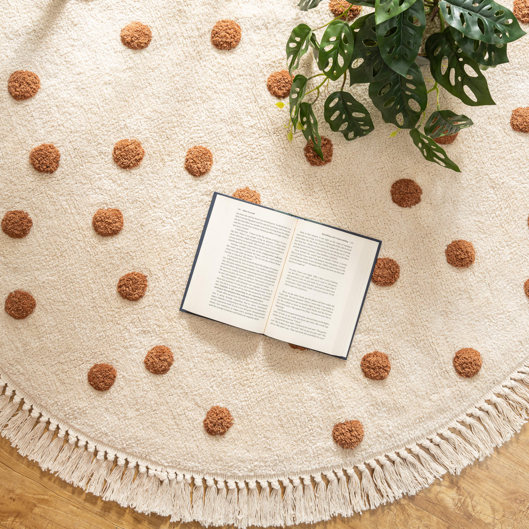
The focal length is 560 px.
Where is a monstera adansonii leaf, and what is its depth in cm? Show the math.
Location: (459, 69)
Edges: (429, 36), (484, 104)
Span in the image = sqrt((484 - 429)**2 + (104 - 36)**2) = 87 px
Physical span ~ 12.9 cm
Depth = focal length * physical span / span in the image = 560 * 12.9 / 87 = 83.0 cm
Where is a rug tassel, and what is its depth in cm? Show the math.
Location: (126, 485)
Edges: (120, 505), (133, 458)
Span in the image = sqrt((133 - 120)**2 + (505 - 458)**2) = 49 px
Physical span ~ 8.2 cm
Depth = focal length * physical span / span in the image = 560 * 8.2 / 49 = 93.7 cm
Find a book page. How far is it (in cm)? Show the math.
Location: (321, 289)
Edges: (304, 346), (339, 230)
Span in the image = sqrt((339 - 304)**2 + (346 - 230)**2) = 121 px
Physical span ~ 20.8 cm
Depth = focal length * physical span / span in the image = 560 * 20.8 / 121 = 96.3 cm
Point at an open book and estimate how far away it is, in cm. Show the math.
Location: (280, 275)
Edges: (197, 251), (364, 299)
Span in the image = sqrt((364 - 197)**2 + (299 - 251)**2) = 174 px
Physical span ~ 30.0 cm
Depth = focal length * physical span / span in the image = 560 * 30.0 / 174 = 96.6 cm
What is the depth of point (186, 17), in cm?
97.5
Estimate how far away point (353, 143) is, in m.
0.978
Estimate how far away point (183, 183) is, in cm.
97.2
